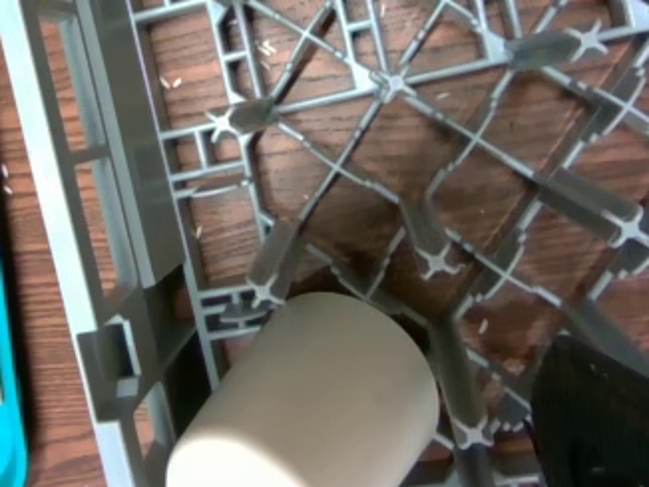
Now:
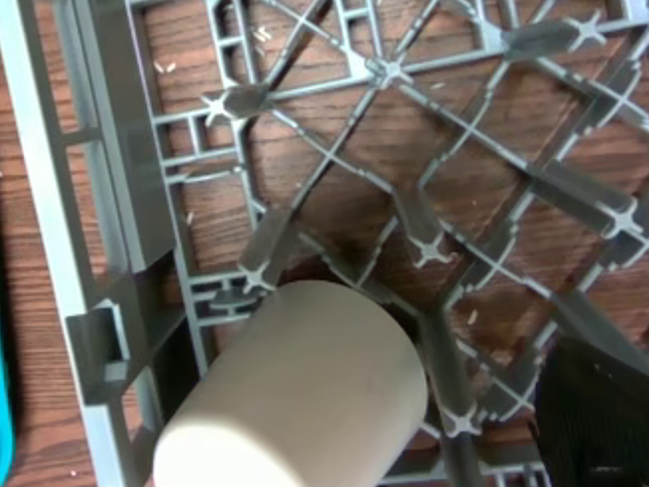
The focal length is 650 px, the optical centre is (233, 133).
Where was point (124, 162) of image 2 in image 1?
[132, 177]
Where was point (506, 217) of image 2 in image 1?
[514, 226]
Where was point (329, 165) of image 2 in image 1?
[336, 177]
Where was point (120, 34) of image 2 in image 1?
[125, 51]
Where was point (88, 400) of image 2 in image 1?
[100, 416]
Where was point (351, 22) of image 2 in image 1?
[354, 35]
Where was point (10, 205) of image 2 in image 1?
[21, 222]
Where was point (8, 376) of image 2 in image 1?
[22, 393]
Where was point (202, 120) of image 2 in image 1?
[208, 135]
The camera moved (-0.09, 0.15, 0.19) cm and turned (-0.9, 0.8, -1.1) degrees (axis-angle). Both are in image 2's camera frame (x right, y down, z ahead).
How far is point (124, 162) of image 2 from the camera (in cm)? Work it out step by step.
Same point in image 1: (132, 177)
Lens distortion: small
Corrected for the turn = (132, 177) rotated by (0.9, -0.8, 1.1) degrees = (122, 165)
Shift in y = 165 − 162 = 3 px, too small to triangulate
Depth by eye ≈ 23.6 cm
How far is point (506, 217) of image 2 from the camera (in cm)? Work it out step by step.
Same point in image 1: (514, 226)
Lens distortion: small
Corrected for the turn = (514, 226) rotated by (0.9, -0.8, 1.1) degrees = (501, 220)
Shift in x = 501 − 506 = -5 px, too small to triangulate
Depth by eye ≈ 25.4 cm
